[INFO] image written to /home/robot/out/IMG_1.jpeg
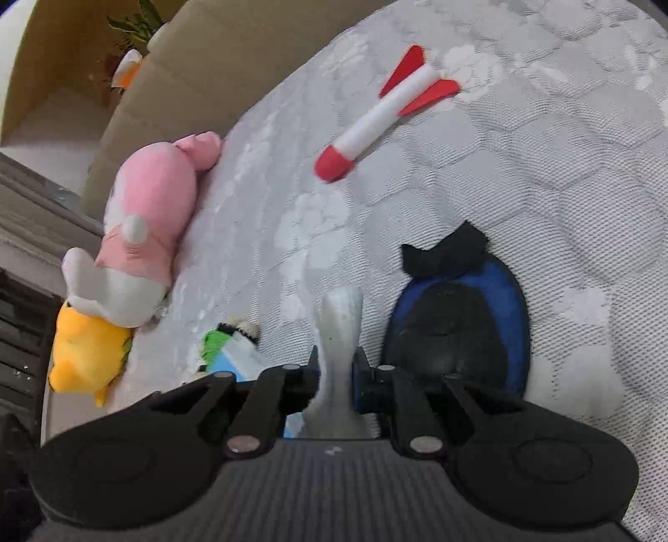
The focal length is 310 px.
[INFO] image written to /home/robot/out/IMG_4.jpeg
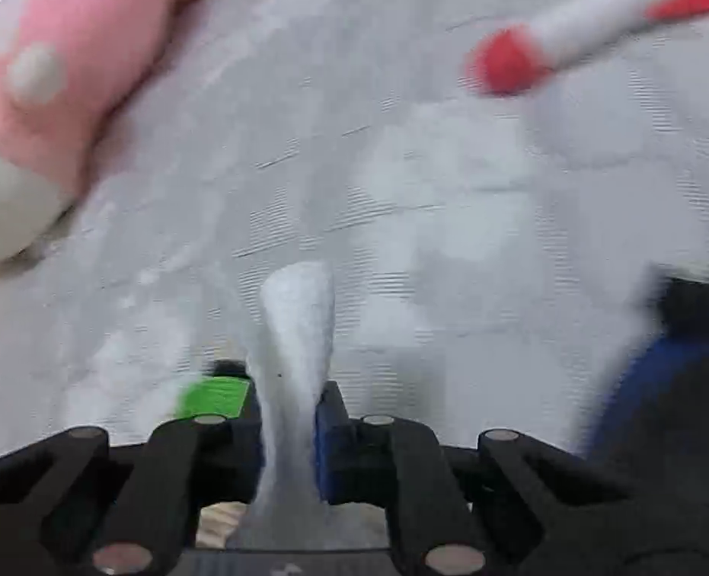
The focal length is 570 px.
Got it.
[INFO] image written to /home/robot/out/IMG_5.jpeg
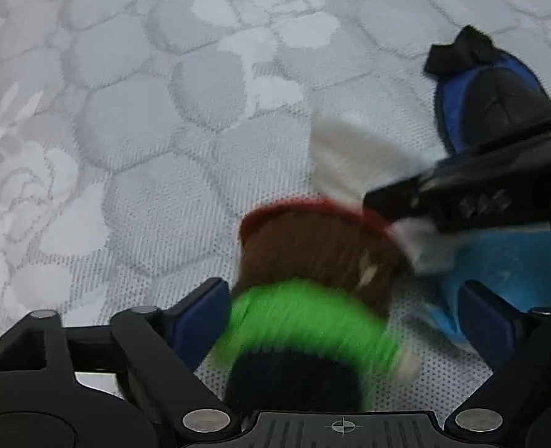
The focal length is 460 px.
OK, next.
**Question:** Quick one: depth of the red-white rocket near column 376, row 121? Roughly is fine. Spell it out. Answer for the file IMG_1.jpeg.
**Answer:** Twenty-eight centimetres

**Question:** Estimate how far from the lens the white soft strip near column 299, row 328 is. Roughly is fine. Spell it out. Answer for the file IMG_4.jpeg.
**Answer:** Fourteen centimetres

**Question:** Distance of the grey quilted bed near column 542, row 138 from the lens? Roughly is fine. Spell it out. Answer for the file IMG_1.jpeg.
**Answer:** Eighteen centimetres

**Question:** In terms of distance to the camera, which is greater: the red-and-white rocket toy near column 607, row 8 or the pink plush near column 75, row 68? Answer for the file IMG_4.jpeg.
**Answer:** The pink plush

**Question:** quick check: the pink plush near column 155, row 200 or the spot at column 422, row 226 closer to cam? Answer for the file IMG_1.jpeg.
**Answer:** The spot at column 422, row 226

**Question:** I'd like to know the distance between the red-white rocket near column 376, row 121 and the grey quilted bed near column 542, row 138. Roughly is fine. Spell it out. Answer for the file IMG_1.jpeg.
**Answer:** Sixteen centimetres

